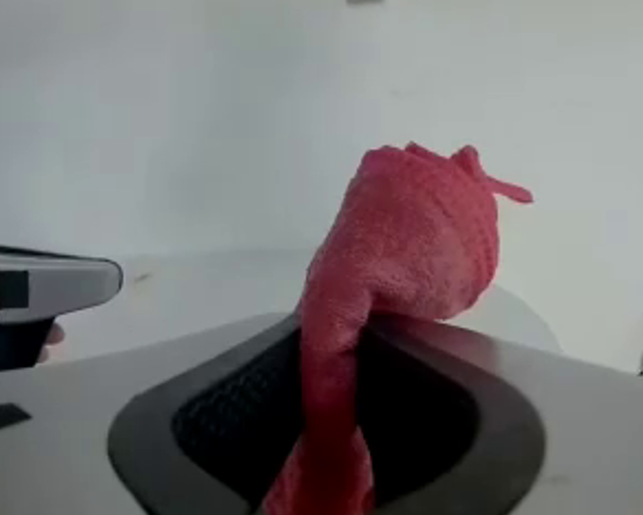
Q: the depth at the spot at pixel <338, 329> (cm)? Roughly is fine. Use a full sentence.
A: The camera depth at the spot at pixel <338, 329> is 10 centimetres.
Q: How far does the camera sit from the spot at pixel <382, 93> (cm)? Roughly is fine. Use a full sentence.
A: Looking through the camera, the spot at pixel <382, 93> is about 62 centimetres away.
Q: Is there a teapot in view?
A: No, there isn't.
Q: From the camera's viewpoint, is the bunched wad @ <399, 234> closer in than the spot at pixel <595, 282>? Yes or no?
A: Yes.
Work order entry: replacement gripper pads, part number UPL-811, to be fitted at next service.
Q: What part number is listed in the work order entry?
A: The part number listed is UPL-811.
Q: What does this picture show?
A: It shows a crumpled red cloth held in a gripper in front of a pale, mostly empty surface.
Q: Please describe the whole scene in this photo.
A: A bunched red cloth is gripped in the middle by a gripper with dark pads, so that part of it bulges out beyond the pads and part hangs toward the camera. The background is a plain, pale surface. At the left edge there is a grey and black device with what look like fingertips beneath it.
